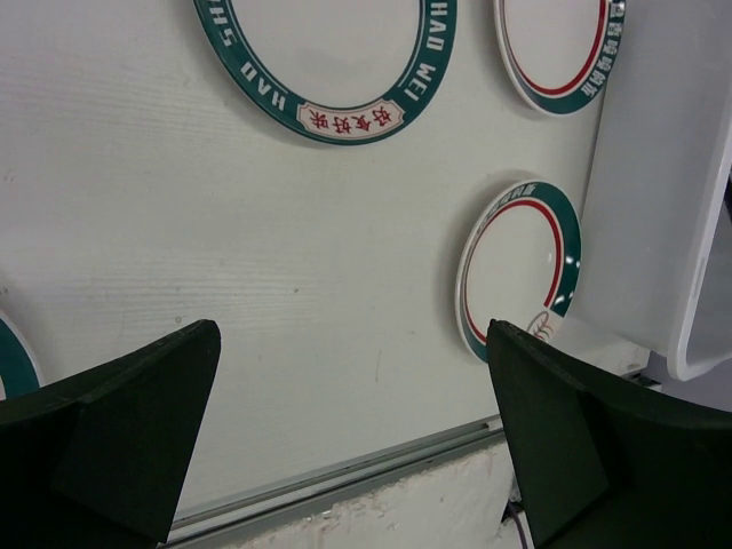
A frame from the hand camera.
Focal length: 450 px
> With 12 o'clock as straight ahead, which is closer to the direction of the lettered plate at (557, 45) for a viewer at the camera looking where it looks: 3 o'clock or 9 o'clock?
A: 3 o'clock
B: 9 o'clock
A
> Suppose the planner flips the frame vertically. Which side, right or left, holds the plastic bin at (654, 286)?
A: left
B: right
B
> Which way should the lettered plate at (557, 45) slide to get closer to the centre of the photo, right or left?
A: left
B: right
A
